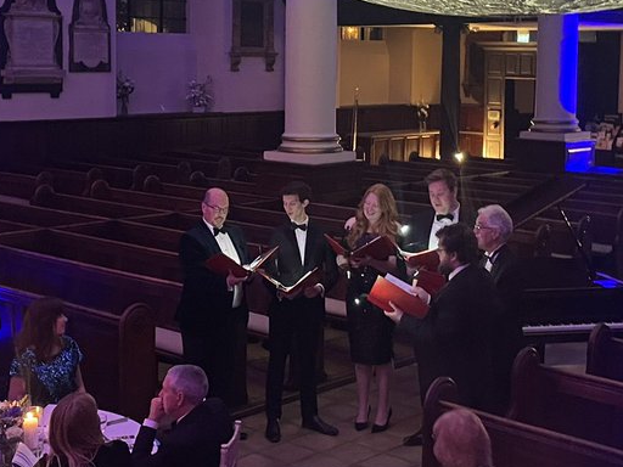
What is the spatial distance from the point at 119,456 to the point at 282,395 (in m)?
3.10

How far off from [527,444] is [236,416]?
2.66 meters

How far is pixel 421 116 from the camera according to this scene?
23161 mm

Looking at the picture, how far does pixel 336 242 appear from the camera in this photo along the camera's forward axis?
7256 mm

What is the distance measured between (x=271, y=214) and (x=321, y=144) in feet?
5.91

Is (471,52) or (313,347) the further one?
(471,52)

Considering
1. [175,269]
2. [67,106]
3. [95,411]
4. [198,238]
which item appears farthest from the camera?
[67,106]

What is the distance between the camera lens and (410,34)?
22870 millimetres

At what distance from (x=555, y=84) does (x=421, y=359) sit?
976cm

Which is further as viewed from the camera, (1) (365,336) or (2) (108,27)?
(2) (108,27)

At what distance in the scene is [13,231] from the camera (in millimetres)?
8578

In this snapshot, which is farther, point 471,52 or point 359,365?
point 471,52

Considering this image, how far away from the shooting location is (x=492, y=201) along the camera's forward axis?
1138cm

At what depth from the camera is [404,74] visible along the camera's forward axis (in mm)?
23221

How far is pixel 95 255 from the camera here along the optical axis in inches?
323

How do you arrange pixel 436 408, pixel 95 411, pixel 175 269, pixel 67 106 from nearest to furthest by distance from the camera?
pixel 95 411 < pixel 436 408 < pixel 175 269 < pixel 67 106

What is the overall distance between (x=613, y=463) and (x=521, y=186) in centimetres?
811

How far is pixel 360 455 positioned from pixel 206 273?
1.38m

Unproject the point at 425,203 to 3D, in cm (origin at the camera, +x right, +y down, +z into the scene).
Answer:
(115, -31, 1084)

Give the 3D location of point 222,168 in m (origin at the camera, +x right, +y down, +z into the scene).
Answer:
(-1.08, -0.79, 12.88)

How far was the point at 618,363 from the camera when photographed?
5501 millimetres

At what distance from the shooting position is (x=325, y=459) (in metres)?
6.25

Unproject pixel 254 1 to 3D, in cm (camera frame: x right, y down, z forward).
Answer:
(-94, -384, 1743)
